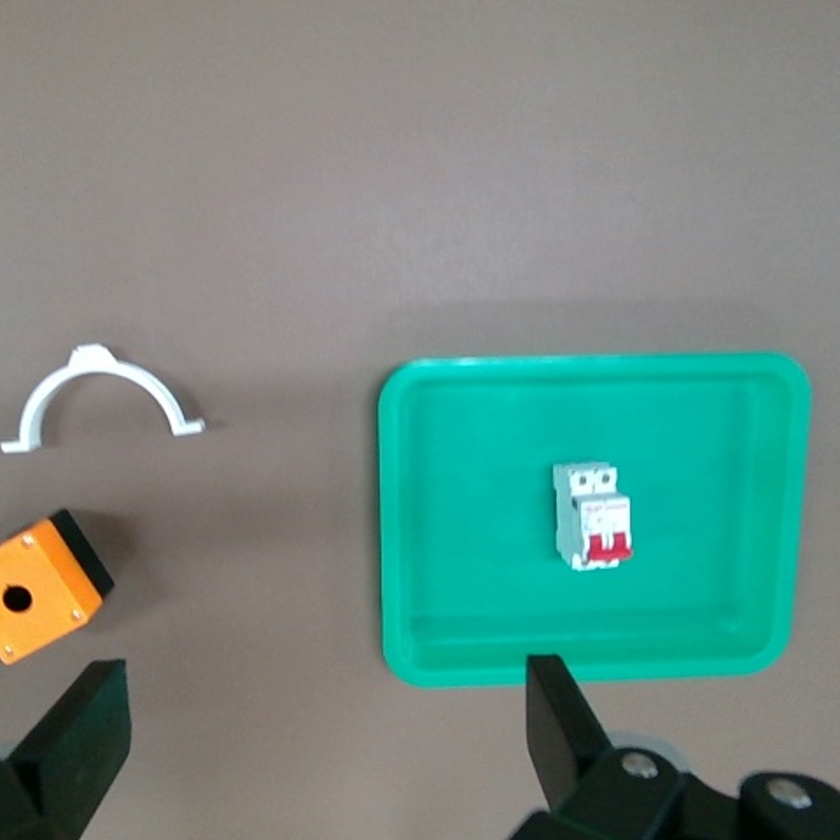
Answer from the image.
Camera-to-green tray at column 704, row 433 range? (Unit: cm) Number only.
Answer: 54.2
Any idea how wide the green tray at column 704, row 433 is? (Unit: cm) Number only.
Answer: 33.2
